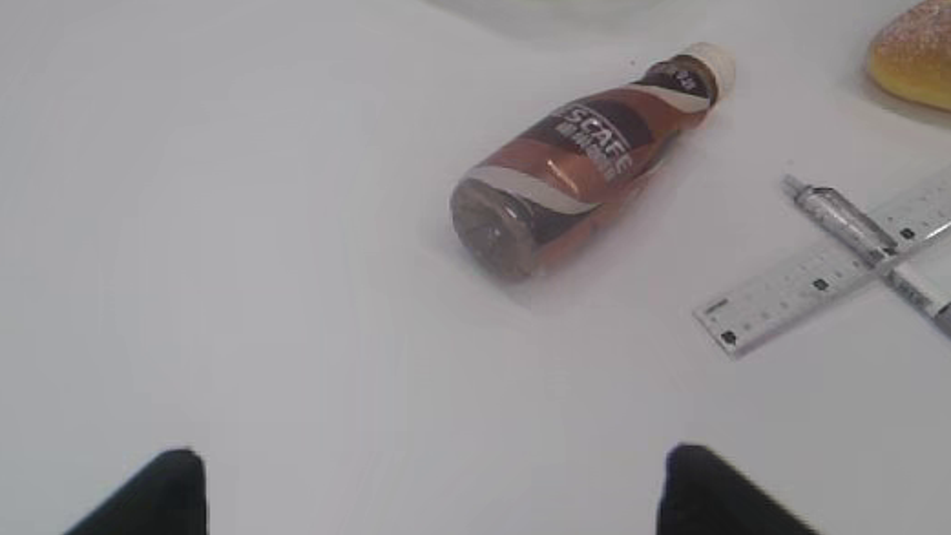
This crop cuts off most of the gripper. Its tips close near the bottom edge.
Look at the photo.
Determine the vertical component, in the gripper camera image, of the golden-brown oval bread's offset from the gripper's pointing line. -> Shift 1.8 centimeters up to line up.
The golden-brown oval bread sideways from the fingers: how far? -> Approximately 25.4 centimeters to the right.
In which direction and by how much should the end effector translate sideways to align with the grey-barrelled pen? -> My estimate is 21.5 centimeters to the right.
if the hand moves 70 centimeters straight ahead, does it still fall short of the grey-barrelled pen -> No
